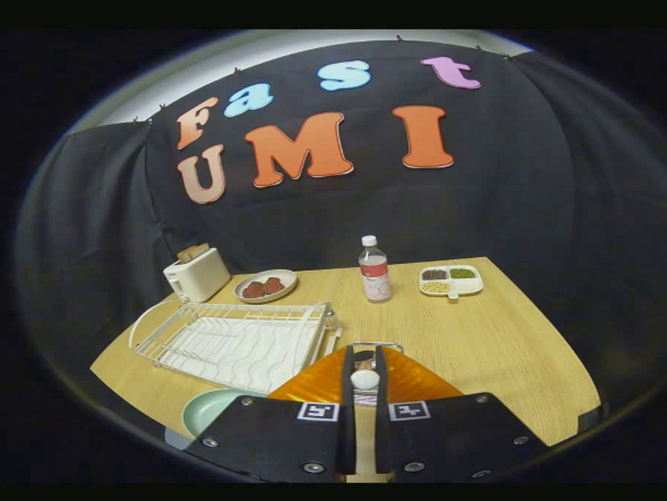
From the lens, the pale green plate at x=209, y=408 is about 28 cm away.
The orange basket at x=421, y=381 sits 9 cm from the camera.
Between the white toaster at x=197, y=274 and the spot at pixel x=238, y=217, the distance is 30 cm.
